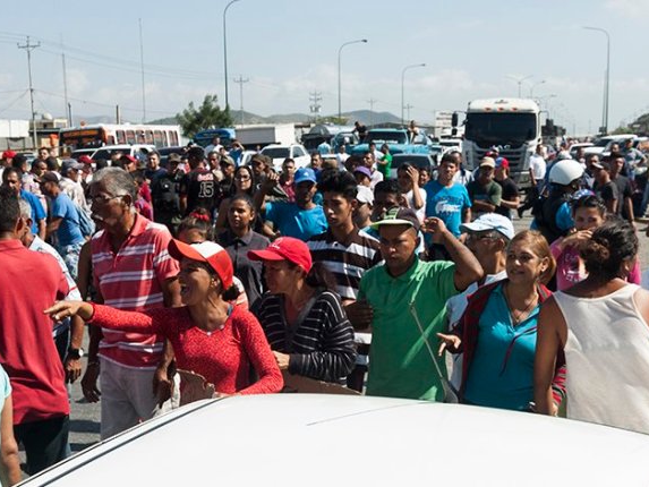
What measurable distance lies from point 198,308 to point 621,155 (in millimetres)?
10922

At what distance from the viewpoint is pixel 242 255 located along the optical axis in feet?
21.1

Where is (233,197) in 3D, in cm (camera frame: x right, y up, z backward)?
(-67, 34, -687)

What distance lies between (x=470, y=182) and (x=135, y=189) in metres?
7.07

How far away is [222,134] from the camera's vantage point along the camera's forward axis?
41.7 m

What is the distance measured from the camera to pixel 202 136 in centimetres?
4247

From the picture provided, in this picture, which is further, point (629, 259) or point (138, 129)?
point (138, 129)

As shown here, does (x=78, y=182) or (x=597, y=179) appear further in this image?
(x=78, y=182)

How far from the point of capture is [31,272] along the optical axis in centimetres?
408

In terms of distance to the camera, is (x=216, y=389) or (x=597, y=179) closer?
(x=216, y=389)

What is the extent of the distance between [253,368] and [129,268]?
3.51 feet

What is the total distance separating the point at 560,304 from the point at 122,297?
7.16ft

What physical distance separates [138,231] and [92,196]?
298 millimetres

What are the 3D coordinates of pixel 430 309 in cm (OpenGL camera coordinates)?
(52, -32, -449)

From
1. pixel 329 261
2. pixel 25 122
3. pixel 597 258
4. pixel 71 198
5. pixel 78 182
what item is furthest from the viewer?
pixel 25 122

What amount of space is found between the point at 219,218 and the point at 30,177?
5.65 m

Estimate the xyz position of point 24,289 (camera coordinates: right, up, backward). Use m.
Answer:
(-1.31, -0.20, -4.06)

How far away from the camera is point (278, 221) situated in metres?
8.25

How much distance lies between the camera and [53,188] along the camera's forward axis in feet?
35.5

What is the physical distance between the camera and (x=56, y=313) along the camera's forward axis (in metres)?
3.68

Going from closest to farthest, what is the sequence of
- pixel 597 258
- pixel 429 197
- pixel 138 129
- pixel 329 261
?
pixel 597 258, pixel 329 261, pixel 429 197, pixel 138 129

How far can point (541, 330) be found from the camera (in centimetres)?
374

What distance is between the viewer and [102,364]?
4813mm
